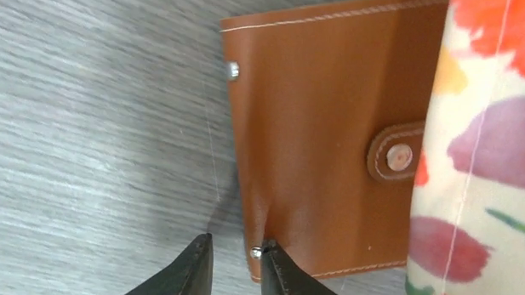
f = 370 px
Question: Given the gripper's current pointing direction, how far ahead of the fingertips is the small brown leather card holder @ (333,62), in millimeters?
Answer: 32 millimeters

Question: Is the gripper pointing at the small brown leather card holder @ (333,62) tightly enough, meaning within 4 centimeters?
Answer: no

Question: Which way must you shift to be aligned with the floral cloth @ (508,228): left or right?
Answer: right

